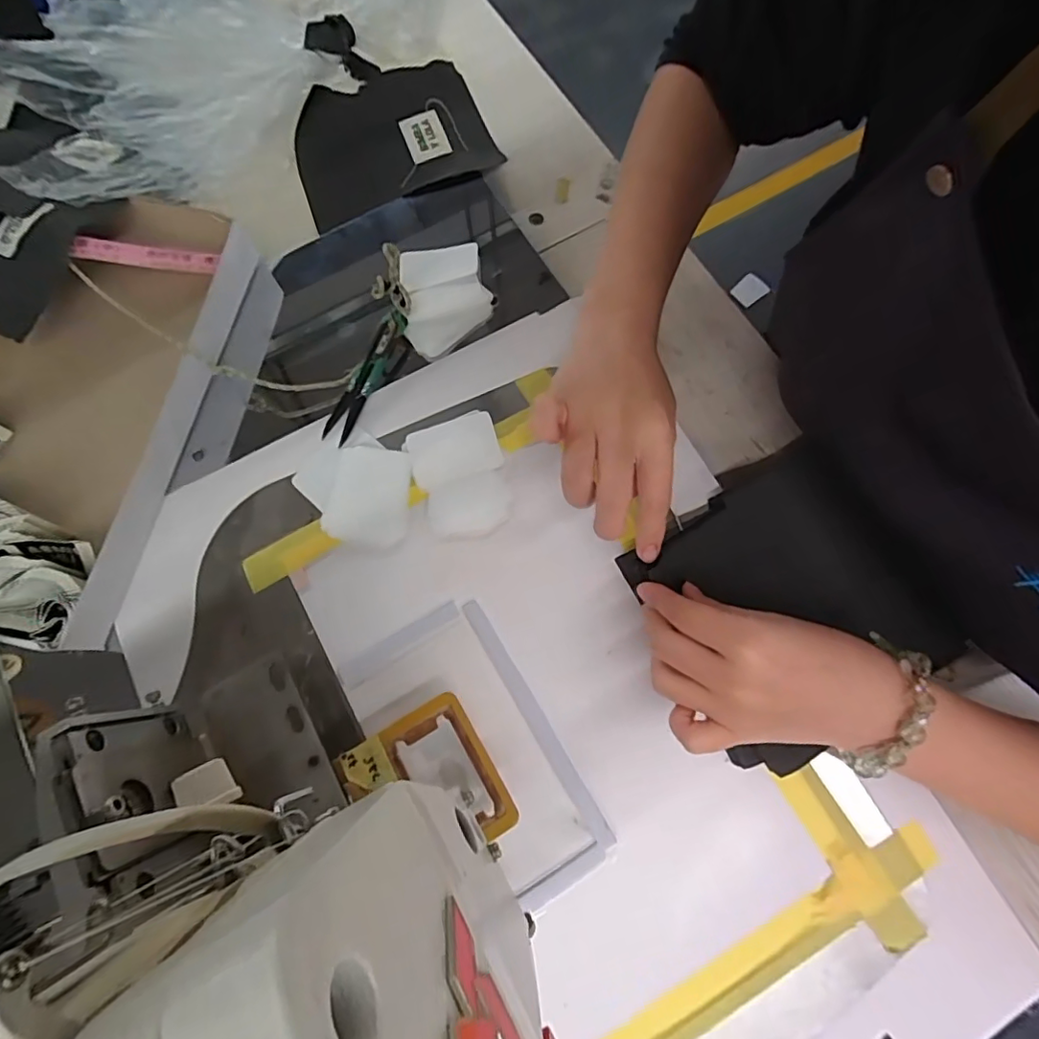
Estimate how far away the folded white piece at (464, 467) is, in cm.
36.4
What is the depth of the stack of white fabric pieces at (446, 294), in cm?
40.0
